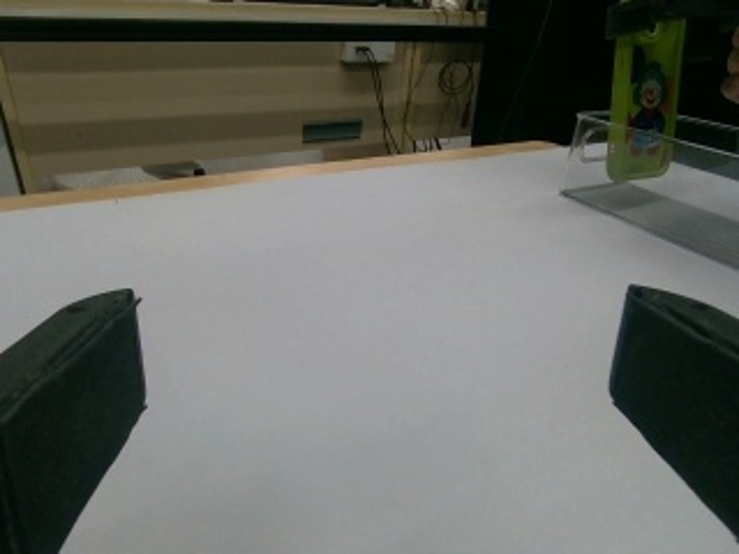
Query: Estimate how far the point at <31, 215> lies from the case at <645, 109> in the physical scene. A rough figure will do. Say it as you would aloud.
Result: five hundred seven millimetres
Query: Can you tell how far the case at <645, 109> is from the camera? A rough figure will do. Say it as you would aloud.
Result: four hundred forty-six millimetres
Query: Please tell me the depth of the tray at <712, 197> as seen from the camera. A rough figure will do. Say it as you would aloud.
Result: three hundred eighty-three millimetres
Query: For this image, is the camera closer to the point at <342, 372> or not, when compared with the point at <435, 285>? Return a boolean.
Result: true
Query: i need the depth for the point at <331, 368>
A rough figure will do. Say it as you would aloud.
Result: two hundred thirty-seven millimetres
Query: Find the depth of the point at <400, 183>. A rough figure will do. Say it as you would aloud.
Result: four hundred eighty-three millimetres
